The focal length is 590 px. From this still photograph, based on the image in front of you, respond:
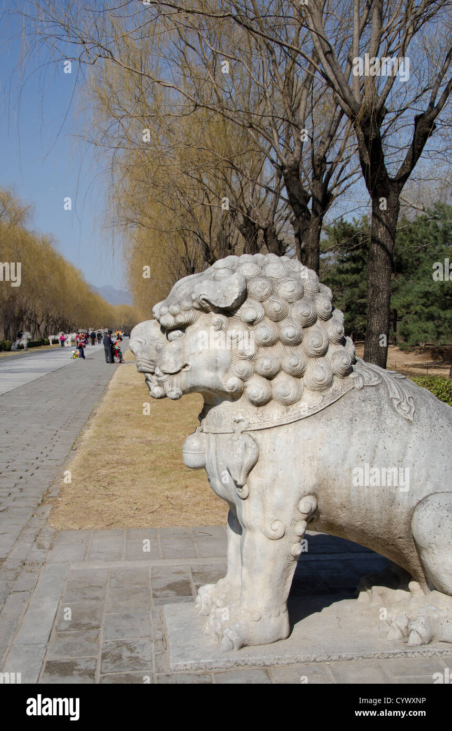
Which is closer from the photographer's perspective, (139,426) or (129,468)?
(129,468)

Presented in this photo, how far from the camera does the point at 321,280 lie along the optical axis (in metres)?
21.6

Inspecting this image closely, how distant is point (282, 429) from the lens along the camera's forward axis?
2.50 metres

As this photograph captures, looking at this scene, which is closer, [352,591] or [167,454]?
[352,591]

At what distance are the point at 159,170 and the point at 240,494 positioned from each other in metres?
7.94

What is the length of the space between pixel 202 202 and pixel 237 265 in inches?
364

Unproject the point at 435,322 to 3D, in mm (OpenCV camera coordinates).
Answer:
(7031, -1452, 19859)

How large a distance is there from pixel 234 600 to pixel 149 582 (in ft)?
3.21

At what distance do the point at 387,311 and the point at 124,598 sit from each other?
4.08m

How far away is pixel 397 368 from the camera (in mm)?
20922

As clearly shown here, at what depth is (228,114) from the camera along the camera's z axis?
26.4 feet

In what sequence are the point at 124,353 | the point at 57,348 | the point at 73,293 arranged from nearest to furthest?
the point at 124,353 → the point at 57,348 → the point at 73,293

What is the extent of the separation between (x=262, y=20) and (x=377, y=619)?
6.60 meters

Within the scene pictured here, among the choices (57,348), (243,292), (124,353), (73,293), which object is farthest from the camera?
(73,293)

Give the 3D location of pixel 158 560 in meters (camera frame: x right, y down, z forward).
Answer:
(-0.45, 1.32, 4.02)

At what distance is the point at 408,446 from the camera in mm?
2502

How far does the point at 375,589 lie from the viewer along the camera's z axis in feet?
9.99

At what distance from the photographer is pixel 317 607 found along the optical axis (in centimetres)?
307

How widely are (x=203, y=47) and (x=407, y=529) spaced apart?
7.06 meters

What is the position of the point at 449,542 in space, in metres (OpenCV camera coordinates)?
(0.93, 0.74, 2.47)

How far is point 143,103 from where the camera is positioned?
25.8ft

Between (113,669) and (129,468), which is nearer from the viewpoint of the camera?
(113,669)

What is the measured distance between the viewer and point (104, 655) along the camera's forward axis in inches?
109
